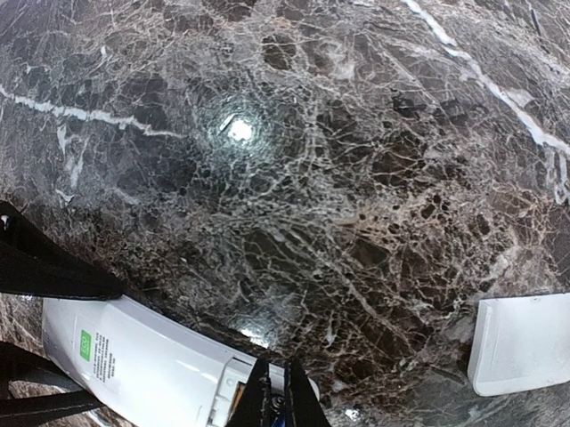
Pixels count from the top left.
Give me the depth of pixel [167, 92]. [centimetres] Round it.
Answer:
~13 centimetres.
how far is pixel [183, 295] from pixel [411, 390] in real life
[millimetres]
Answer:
~99 millimetres.
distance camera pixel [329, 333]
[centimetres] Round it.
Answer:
~10 centimetres.
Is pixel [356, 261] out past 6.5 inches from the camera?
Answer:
No.
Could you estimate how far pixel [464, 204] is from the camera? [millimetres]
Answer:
~96 millimetres.
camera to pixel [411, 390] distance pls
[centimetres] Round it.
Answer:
~10 centimetres.
